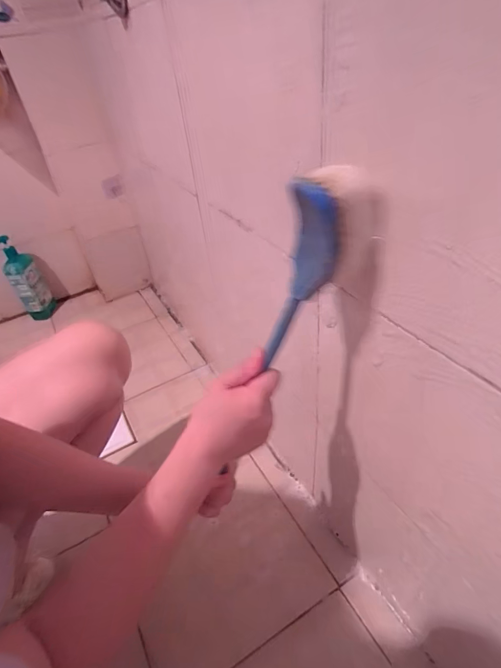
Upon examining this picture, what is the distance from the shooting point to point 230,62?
1.561 feet

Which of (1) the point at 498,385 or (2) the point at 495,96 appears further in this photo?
(1) the point at 498,385

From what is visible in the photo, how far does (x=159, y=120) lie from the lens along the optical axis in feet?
3.01

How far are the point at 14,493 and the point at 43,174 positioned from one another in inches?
38.96

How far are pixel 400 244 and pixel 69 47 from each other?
36.86 inches

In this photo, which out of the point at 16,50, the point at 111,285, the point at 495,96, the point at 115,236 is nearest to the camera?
the point at 495,96

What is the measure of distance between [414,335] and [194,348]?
0.82m

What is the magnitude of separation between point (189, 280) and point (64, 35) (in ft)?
2.16

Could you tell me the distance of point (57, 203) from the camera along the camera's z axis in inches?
44.27

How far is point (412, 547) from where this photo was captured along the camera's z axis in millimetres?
453

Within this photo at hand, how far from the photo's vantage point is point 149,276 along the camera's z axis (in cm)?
129.0

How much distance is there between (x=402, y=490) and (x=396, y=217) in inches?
12.23

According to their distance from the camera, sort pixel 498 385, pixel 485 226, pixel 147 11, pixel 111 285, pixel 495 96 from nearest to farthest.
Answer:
pixel 495 96 < pixel 485 226 < pixel 498 385 < pixel 147 11 < pixel 111 285

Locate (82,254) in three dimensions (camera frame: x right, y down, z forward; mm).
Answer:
(-550, -259, 1233)

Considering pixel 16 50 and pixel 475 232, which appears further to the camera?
pixel 16 50

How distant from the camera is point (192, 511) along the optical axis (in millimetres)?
335

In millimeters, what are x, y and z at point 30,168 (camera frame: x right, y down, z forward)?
(-613, -461, 1058)

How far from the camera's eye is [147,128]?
94.3cm

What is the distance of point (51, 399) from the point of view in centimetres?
47.6

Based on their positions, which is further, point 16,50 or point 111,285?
point 111,285

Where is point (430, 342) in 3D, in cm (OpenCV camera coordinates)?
(14.4, 0.7, 30.2)

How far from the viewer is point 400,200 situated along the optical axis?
27.1cm

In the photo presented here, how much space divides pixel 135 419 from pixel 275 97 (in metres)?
0.73
